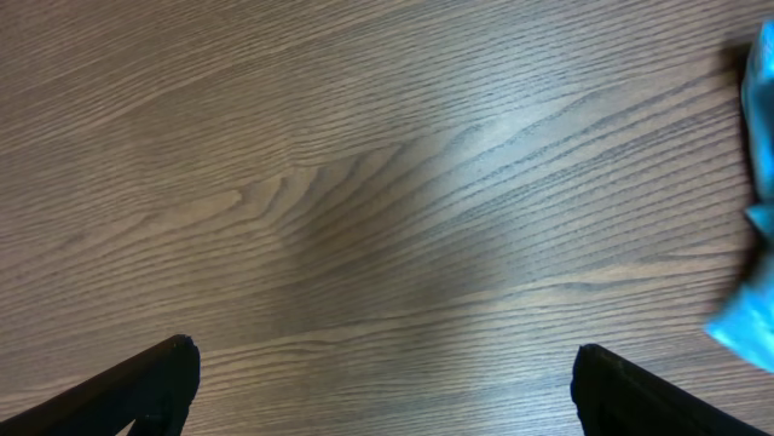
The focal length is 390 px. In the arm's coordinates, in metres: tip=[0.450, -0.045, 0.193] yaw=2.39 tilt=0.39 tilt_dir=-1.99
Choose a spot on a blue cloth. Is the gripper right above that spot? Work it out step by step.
Blue cloth: pixel (740, 327)
Where the gripper would land: (422, 241)
Error right in the image ≈ 0.218 m
Error up in the image ≈ -0.053 m
Image right, in the arm's axes = (cos(yaw), sin(yaw)) = (cos(2.39), sin(2.39)) = (-0.731, 0.683)
Image up, in the arm's axes = (-sin(yaw), cos(yaw)) = (-0.683, -0.731)
Move = error right · image right + error up · image up = 0.218 · (-0.731, 0.683) + (-0.053) · (-0.683, -0.731) = (-0.123, 0.188) m
Goal = tip + move = (0.450, -0.045) + (-0.123, 0.188) = (0.327, 0.143) m
Distance to move = √((-0.123)² + 0.188²) = 0.225 m
Lined up (within 0.02 m)? 0.225 ≥ 0.02, so no
